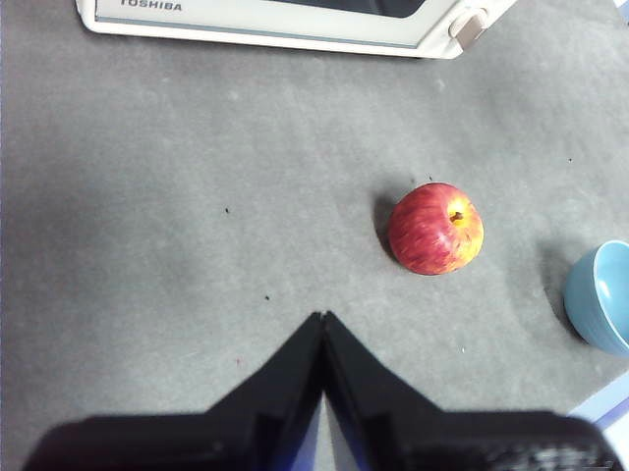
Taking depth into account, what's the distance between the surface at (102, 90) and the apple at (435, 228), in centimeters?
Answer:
Approximately 26.9 centimeters
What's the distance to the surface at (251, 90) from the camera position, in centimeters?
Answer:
Approximately 38.4 centimeters
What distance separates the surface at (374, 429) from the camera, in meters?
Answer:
Approximately 0.062 meters
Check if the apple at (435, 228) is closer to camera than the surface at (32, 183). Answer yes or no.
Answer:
No
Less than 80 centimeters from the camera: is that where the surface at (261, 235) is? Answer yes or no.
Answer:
Yes
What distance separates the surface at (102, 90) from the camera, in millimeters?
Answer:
Approximately 324 millimeters
